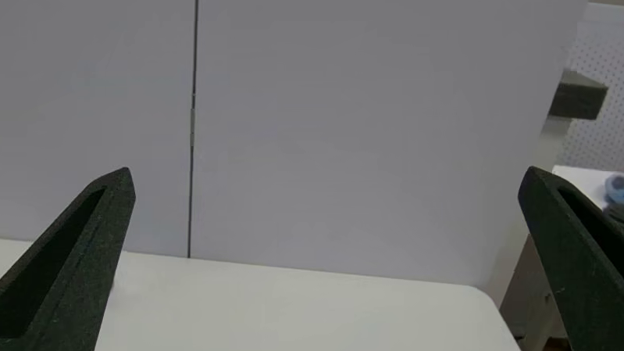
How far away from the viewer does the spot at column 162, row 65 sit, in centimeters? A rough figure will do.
56 centimeters or so.

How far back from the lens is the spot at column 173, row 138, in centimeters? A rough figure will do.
Roughly 59 centimeters.

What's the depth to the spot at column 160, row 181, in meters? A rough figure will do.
Around 0.62 meters.

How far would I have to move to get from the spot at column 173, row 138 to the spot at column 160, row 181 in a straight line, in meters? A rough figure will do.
~0.06 meters

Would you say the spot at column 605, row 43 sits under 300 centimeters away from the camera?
yes

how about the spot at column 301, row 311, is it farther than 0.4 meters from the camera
yes

